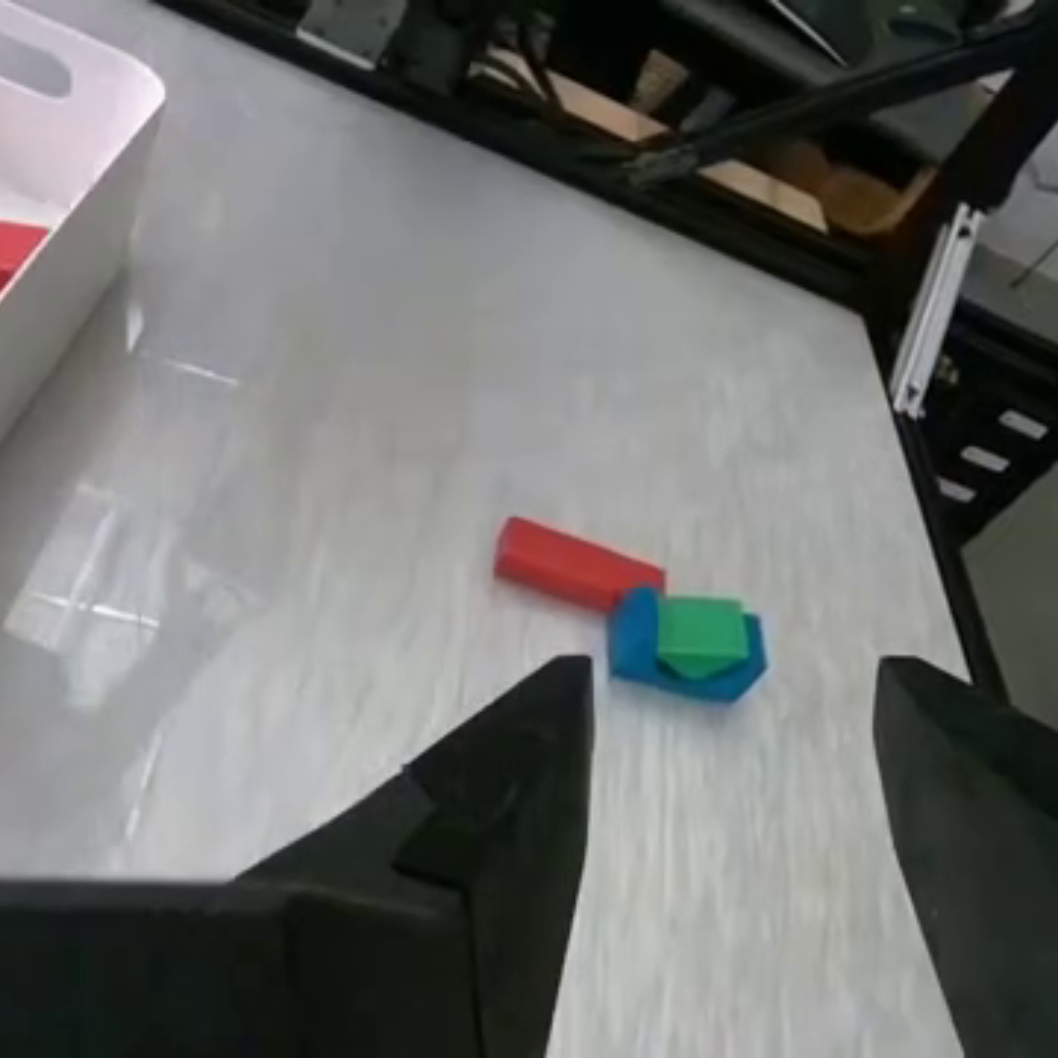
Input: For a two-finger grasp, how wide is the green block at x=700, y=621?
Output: I'd estimate 3.5 cm.
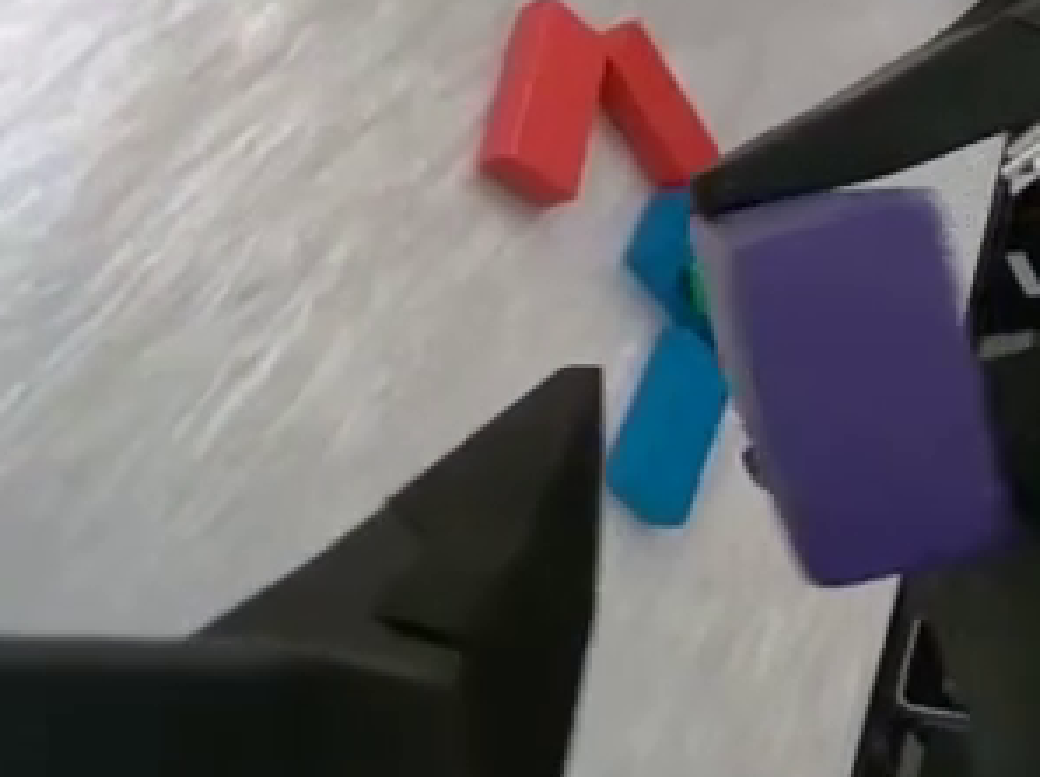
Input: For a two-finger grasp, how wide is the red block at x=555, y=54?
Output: I'd estimate 3.2 cm.
